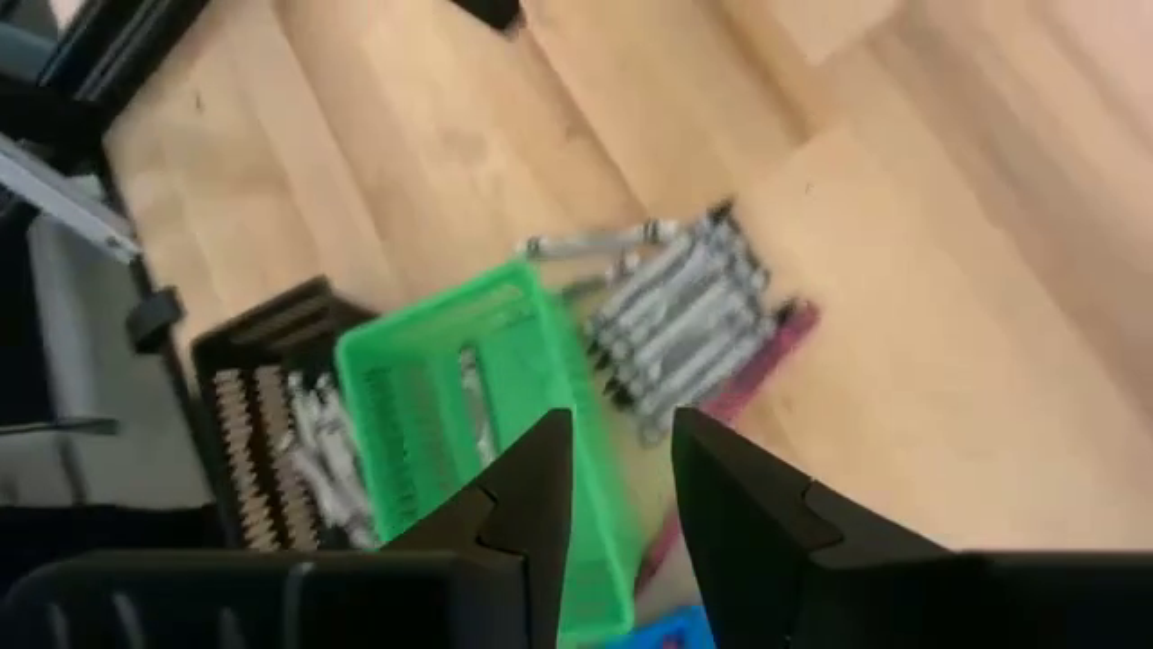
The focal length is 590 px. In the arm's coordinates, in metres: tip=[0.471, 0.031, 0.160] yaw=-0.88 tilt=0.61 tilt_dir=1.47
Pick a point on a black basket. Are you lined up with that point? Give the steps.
Black basket: at (278, 341)
Spot straight below the gripper: (757, 391)
Offset right in the image: about -0.266 m
Offset up in the image: about 0.023 m
Image right, in the arm's axes = (cos(yaw), sin(yaw)) = (cos(-0.88), sin(-0.88)) = (0.637, -0.771)
Image up, in the arm's axes = (-sin(yaw), cos(yaw)) = (0.771, 0.637)
Move = offset right * image right + offset up * image up = -0.266 * (0.637, -0.771) + 0.023 * (0.771, 0.637) = (-0.152, 0.220) m
Target = tip + move = (0.471, 0.031) + (-0.152, 0.220) = (0.319, 0.251) m
Distance to move = sqrt((-0.152)^2 + 0.220^2) = 0.267 m
Lined up (within 0.02 m)? 0.267 >= 0.02, so no
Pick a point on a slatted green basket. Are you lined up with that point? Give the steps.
Slatted green basket: at (498, 316)
Spot straight below the gripper: (757, 391)
Offset right in the image: about -0.119 m
Offset up in the image: about 0.035 m
Image right, in the arm's axes = (cos(yaw), sin(yaw)) = (cos(-0.88), sin(-0.88)) = (0.637, -0.771)
Image up, in the arm's axes = (-sin(yaw), cos(yaw)) = (0.771, 0.637)
Move = offset right * image right + offset up * image up = -0.119 * (0.637, -0.771) + 0.035 * (0.771, 0.637) = (-0.049, 0.114) m
Target = tip + move = (0.471, 0.031) + (-0.049, 0.114) = (0.422, 0.145) m
Distance to move = sqrt((-0.049)^2 + 0.114^2) = 0.124 m
Lined up (within 0.02 m)? 0.124 >= 0.02, so no
